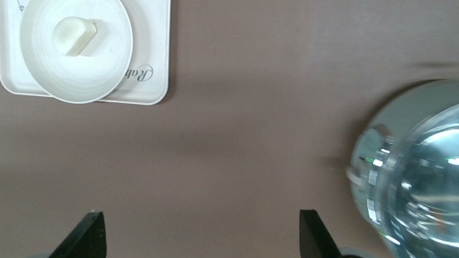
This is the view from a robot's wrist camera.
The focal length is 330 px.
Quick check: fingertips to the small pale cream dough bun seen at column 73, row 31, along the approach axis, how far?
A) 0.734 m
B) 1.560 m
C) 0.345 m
C
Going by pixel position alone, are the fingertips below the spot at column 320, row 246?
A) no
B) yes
A
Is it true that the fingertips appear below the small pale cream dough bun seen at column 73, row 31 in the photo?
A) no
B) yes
B
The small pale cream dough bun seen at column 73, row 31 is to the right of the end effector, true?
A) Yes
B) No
B
